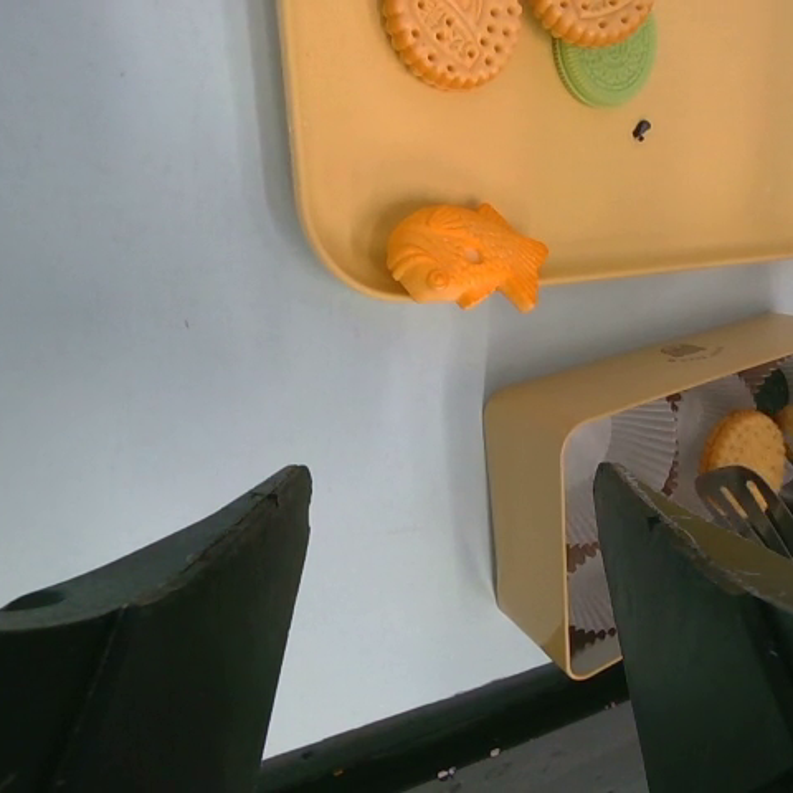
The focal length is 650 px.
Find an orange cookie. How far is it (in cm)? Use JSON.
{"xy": [455, 42], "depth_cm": 20.3}
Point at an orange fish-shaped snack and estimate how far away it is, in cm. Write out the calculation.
Position in the image: (450, 255)
Opposite edges: (464, 308), (470, 210)
Size in the image = sqrt((470 - 464)^2 + (308 - 210)^2) = 98 px
Real size ≈ 3.3 cm
Distance from the camera = focal length * real size / size in the image = 650 * 3.3 / 98 = 21.9 cm
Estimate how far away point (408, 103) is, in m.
0.211
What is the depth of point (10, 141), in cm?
16.4
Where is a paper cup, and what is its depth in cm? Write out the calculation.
Position in the image: (641, 430)
Opposite edges: (612, 438), (676, 446)
Size in the image = sqrt((676 - 612)^2 + (446 - 438)^2) = 64 px
Real size ≈ 2.7 cm
Distance from the camera = focal length * real size / size in the image = 650 * 2.7 / 64 = 27.4 cm
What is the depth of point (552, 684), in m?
0.335
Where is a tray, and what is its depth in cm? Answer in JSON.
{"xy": [767, 94], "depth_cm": 29.3}
